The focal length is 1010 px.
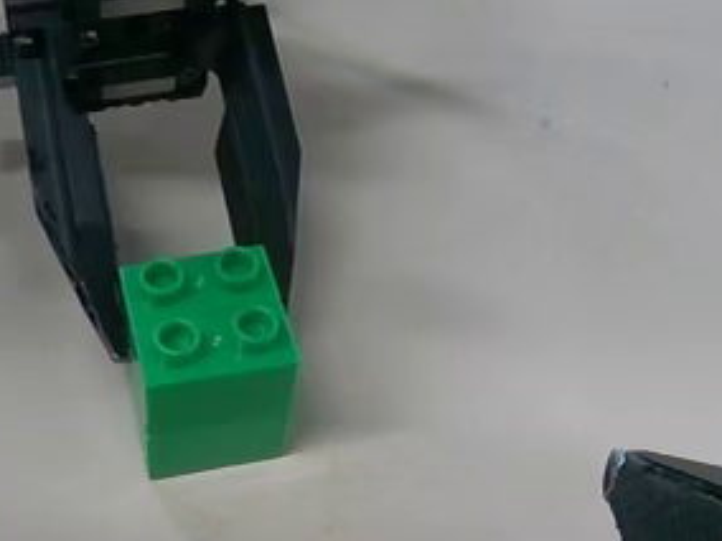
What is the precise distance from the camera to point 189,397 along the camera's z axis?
0.183 m

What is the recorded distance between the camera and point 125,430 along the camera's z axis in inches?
8.15

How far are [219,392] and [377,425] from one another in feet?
0.147

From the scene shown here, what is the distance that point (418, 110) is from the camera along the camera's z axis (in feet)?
0.927

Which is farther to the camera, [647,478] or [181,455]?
[181,455]

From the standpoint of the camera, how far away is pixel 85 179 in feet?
0.669

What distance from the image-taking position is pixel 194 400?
7.23 inches

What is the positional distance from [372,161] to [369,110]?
0.066 feet

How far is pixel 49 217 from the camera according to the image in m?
0.206

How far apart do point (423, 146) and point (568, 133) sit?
3.9 centimetres

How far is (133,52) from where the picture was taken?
229mm

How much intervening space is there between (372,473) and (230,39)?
0.337 feet

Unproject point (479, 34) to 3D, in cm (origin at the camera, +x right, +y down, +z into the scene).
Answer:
(3.2, -6.7, 30.8)

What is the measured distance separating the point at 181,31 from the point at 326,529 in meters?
0.115

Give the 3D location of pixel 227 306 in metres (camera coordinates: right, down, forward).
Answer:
(-0.025, 0.007, 0.190)

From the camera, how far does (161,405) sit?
182 millimetres

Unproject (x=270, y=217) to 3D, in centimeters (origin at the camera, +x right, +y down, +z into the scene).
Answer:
(-2.0, -1.2, 22.3)

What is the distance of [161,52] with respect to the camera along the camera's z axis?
0.764ft

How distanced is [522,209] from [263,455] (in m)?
0.097
